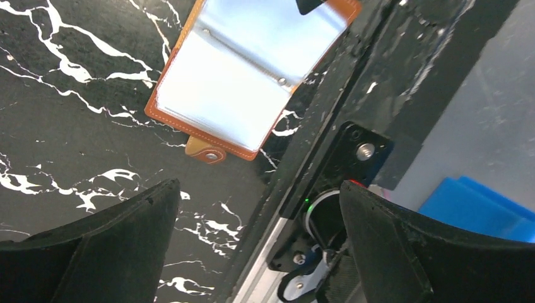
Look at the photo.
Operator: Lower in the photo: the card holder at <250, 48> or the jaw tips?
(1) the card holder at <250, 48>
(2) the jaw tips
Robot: 2
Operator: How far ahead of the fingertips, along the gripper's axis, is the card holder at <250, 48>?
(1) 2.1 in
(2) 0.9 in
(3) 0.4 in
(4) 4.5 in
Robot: 4
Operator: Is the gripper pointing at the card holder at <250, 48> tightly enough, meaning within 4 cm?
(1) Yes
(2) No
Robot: 1
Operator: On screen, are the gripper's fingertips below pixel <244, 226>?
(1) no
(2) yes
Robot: 1
